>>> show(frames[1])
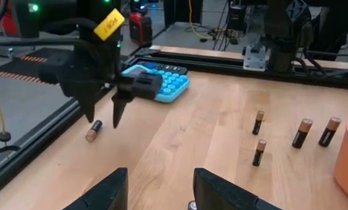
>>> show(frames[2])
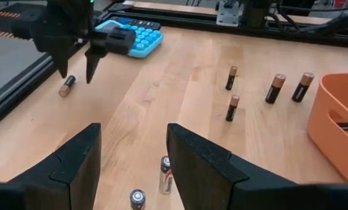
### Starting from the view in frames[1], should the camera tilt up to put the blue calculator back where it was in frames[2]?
No

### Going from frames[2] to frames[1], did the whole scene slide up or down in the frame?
Down

